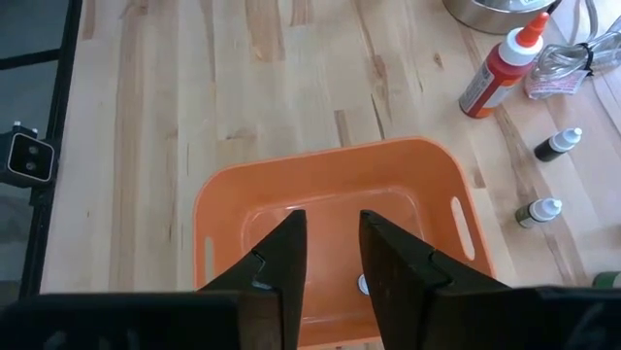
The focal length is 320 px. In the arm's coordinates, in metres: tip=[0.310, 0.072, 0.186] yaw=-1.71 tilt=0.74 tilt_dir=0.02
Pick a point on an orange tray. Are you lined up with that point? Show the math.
Orange tray: pixel (228, 194)
Where the gripper would land, going straight down: (352, 269)
Gap right in the image ≈ -0.101 m
Gap up in the image ≈ 0.059 m
Image right, in the arm's axes = (cos(yaw), sin(yaw)) = (cos(-1.71), sin(-1.71)) = (-0.139, -0.990)
Image up, in the arm's axes = (-sin(yaw), cos(yaw)) = (0.990, -0.139)
Move = gap right · image right + gap up · image up = -0.101 · (-0.139, -0.990) + 0.059 · (0.990, -0.139) = (0.072, 0.092) m
New position = tip + move = (0.310, 0.072) + (0.072, 0.092) = (0.382, 0.164) m
Length of the move = √(0.072² + 0.092²) = 0.117 m
Lined up (within 0.02 m)? 0.117 ≥ 0.02, so no
